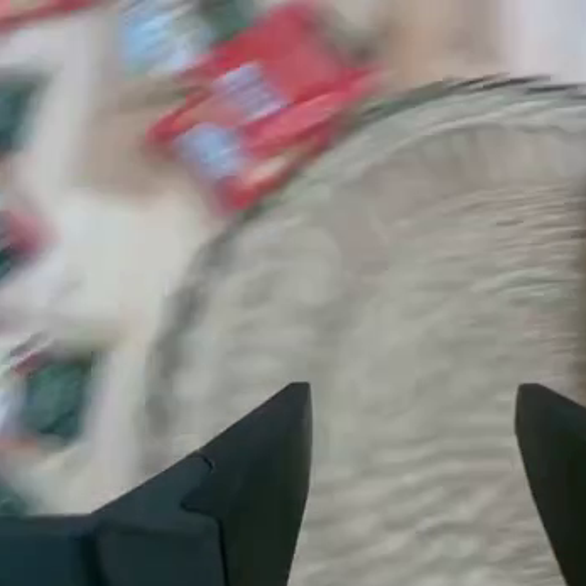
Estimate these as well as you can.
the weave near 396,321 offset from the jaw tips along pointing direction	157 mm
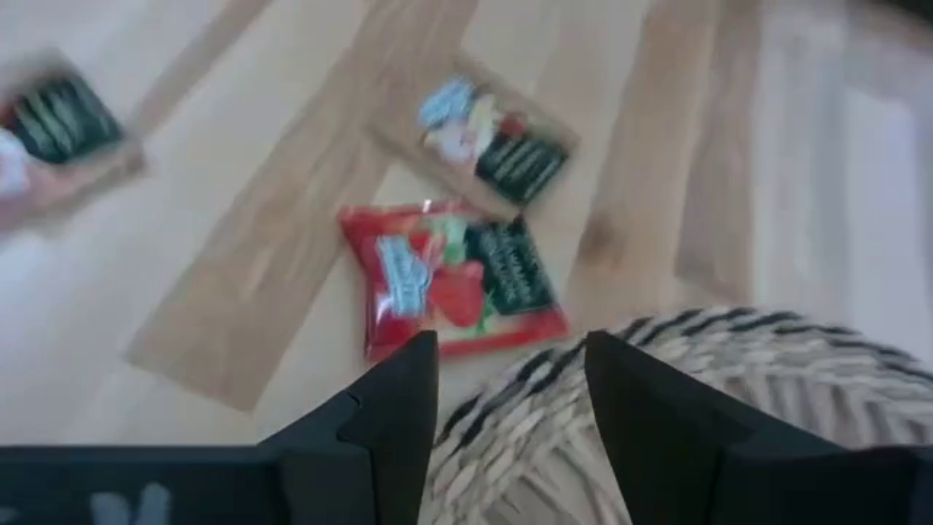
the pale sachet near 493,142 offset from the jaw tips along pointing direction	127 mm
